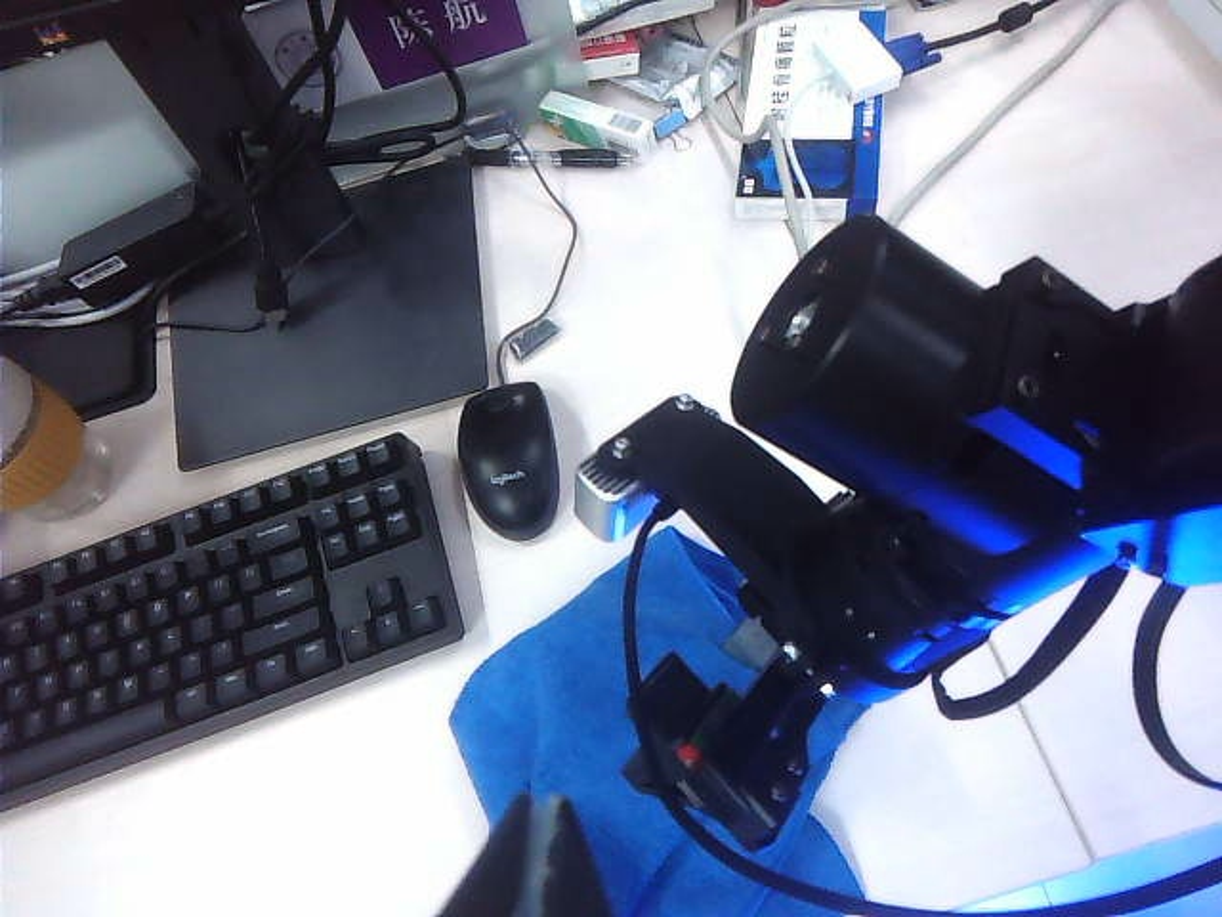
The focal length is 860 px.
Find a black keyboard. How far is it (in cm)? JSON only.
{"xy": [212, 595], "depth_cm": 51.7}
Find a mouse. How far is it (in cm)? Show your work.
Pixel: (506, 459)
Edges: (462, 470), (556, 456)
Size in pixels = √((556 − 462)² + (470 − 456)²) = 95 px
Actual size ≈ 5.9 cm
Depth = focal length × actual size / size in pixels = 860 × 5.9 / 95 = 53.4 cm
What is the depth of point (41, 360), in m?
0.67
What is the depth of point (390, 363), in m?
0.61
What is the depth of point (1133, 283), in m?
0.55
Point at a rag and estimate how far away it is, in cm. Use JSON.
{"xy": [573, 707], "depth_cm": 46.3}
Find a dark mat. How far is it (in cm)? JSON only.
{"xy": [325, 306], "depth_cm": 64.1}
